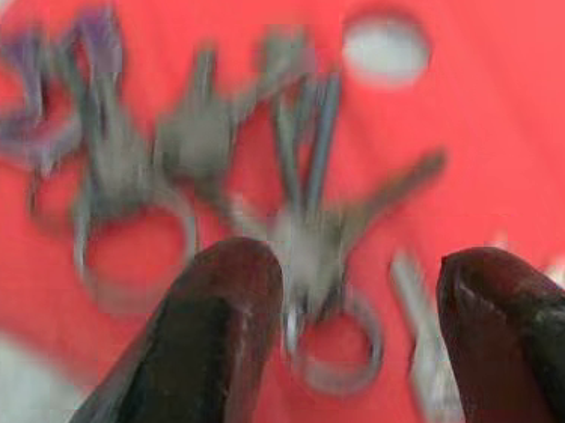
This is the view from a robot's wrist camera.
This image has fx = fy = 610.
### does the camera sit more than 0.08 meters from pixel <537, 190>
Yes

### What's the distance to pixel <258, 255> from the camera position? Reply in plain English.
It's roughly 0.091 meters from the lens.

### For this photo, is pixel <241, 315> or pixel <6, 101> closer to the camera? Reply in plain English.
It's pixel <241, 315>.

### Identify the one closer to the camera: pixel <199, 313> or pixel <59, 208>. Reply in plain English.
Pixel <199, 313>.

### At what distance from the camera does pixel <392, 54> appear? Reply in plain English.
The depth is 0.189 meters.

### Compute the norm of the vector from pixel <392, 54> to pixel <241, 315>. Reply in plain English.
Close to 0.138 meters.

